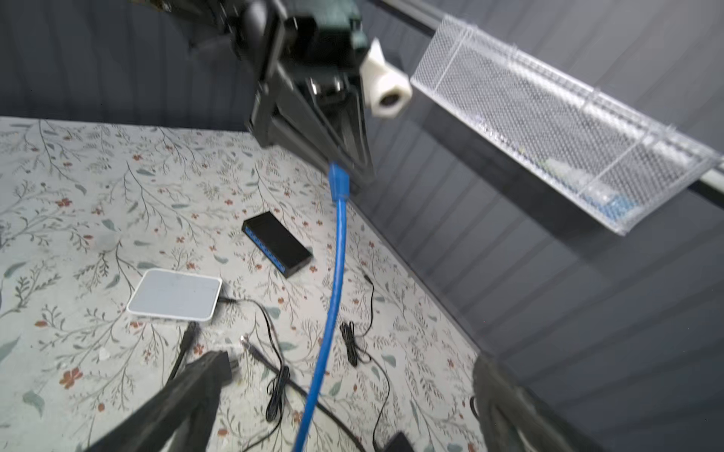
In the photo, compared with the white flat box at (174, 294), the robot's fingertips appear lower.
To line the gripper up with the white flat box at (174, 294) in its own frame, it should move 249 mm to the left and 168 mm down.
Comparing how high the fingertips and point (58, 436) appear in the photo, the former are higher.
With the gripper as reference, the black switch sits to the left.
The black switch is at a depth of 503 mm.
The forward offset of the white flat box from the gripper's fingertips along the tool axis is 224 mm.
